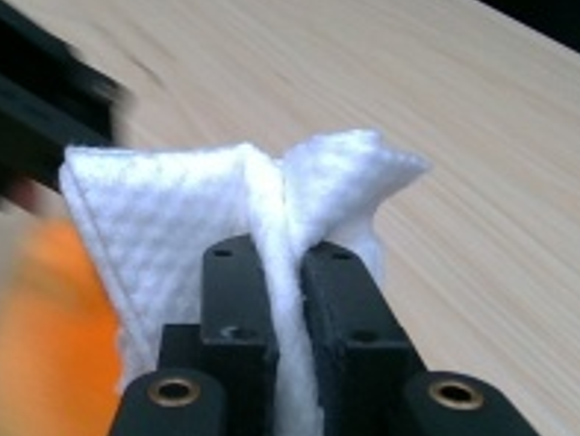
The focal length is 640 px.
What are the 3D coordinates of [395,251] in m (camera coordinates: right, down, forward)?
(0.051, 0.017, 0.325)

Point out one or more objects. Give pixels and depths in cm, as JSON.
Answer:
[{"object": "folded white wipe", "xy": [237, 219], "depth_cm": 11.8}]

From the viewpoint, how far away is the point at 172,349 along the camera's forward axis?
86 millimetres

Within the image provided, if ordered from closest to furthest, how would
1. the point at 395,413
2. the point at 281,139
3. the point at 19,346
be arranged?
the point at 395,413 → the point at 19,346 → the point at 281,139

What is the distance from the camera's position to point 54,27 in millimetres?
438

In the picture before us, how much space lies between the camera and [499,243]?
345 mm

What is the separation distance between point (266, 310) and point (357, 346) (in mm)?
13

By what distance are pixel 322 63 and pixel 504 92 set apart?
13.1 centimetres

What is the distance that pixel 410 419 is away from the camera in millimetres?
69

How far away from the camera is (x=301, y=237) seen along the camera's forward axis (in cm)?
11.2

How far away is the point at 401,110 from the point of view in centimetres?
43.3

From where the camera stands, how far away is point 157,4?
0.492 m

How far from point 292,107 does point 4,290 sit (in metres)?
0.220

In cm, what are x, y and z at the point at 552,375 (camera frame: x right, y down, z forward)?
(10.9, 6.7, 28.2)

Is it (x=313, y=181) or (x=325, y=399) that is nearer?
(x=325, y=399)

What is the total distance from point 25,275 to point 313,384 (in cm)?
21.0

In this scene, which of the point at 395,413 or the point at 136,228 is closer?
the point at 395,413

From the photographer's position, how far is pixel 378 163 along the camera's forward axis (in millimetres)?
128
